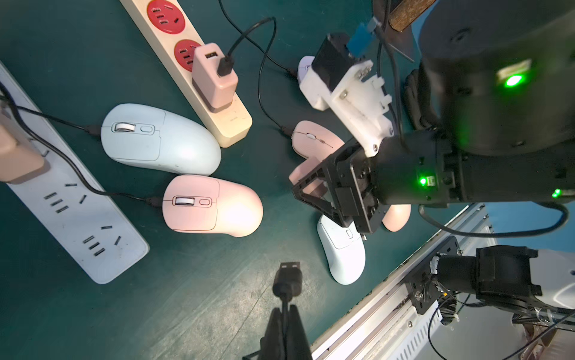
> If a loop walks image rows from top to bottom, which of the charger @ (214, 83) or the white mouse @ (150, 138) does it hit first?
the charger
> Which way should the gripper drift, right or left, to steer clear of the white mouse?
right
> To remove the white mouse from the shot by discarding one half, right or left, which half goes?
left
